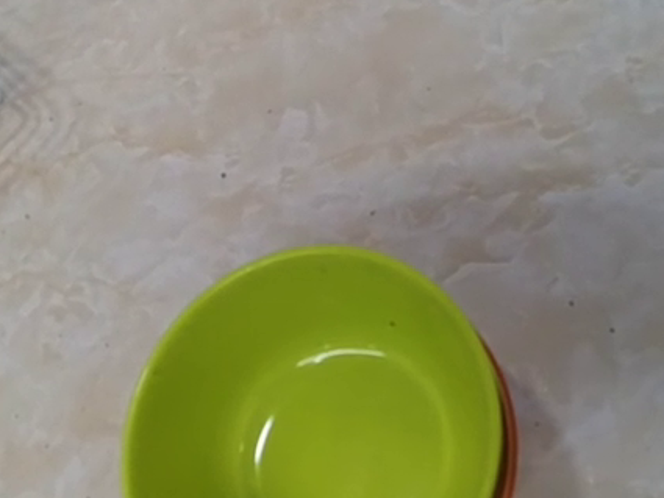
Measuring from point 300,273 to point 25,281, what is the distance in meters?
0.17

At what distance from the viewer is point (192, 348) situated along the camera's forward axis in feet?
0.80

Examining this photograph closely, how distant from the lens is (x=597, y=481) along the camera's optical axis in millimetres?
257

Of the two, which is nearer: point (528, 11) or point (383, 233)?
point (383, 233)

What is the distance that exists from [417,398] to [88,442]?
143 millimetres

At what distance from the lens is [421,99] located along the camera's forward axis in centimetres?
33.2

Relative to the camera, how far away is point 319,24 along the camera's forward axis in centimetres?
36.2

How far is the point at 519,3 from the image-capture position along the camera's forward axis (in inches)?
13.34

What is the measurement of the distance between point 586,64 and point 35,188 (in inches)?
10.14

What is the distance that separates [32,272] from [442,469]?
21.2 cm

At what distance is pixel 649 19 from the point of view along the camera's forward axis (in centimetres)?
32.0

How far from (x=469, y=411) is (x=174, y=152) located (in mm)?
193

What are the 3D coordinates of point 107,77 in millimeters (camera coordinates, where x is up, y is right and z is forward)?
(86, -112, 384)

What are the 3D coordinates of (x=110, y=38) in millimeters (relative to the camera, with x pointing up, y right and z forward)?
(109, -114, 394)

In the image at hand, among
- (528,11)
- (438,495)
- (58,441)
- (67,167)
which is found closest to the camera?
(438,495)

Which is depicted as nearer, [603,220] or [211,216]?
[603,220]

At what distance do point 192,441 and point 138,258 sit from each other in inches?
4.50

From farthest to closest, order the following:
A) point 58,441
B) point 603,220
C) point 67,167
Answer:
point 67,167 > point 58,441 > point 603,220

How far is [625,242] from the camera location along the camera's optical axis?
287 millimetres

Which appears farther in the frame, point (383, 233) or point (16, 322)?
point (16, 322)

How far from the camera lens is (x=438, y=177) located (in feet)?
1.04

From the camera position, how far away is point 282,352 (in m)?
0.26

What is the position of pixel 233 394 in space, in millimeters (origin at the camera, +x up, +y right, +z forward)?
(-47, -32, 256)
